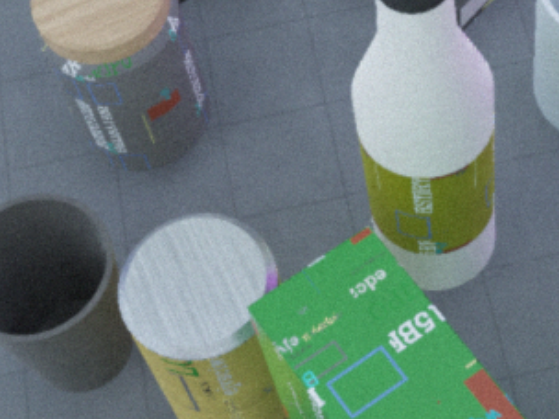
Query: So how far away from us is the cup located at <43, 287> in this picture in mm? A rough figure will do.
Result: about 723 mm
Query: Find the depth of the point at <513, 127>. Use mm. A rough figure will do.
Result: about 759 mm
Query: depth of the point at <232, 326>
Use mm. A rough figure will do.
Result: about 594 mm
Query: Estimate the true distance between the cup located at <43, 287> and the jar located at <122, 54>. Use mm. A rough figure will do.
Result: about 124 mm
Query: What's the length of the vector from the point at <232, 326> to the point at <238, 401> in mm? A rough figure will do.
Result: about 58 mm
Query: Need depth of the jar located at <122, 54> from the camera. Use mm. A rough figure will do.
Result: about 682 mm
